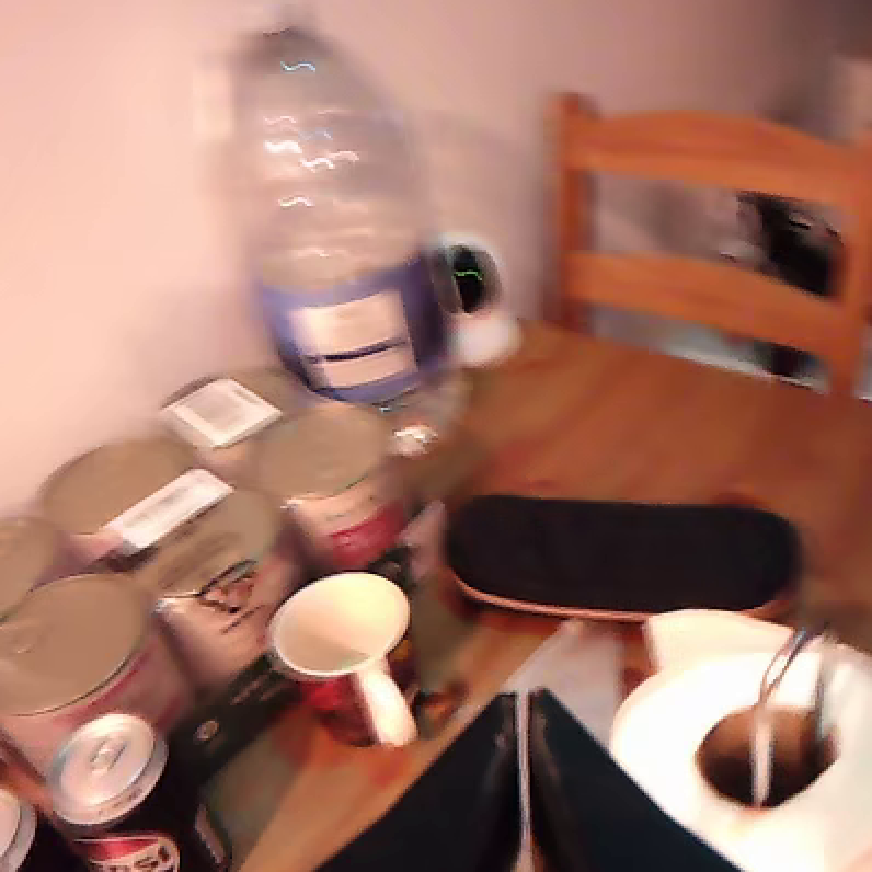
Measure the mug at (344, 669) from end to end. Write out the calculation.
Physical size ≈ 10.6 cm
Opposite edges: (333, 574), (353, 743)
Apparent size = sqrt((353 - 333)^2 + (743 - 574)^2) = 170 px
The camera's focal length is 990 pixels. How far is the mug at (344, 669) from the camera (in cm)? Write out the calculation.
Distance from the camera = focal length * physical size / apparent size = 990 * 10.6 / 170 = 61.7 cm
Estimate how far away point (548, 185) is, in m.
1.119
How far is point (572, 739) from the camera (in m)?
0.115
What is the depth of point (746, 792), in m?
0.325
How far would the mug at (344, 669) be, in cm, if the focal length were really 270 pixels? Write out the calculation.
Distance from the camera = focal length * physical size / apparent size = 270 * 10.6 / 170 = 16.8 cm
